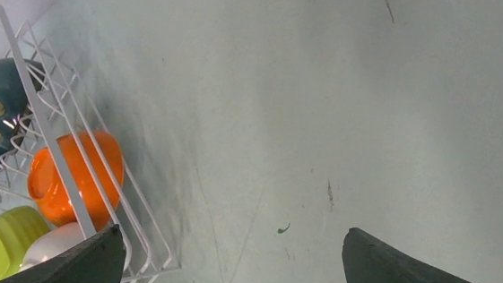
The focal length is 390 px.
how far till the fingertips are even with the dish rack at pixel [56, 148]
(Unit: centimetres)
~16cm
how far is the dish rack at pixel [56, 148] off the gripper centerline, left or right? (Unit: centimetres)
15cm to the left
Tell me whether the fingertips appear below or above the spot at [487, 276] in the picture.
above
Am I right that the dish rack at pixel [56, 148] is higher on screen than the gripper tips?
yes
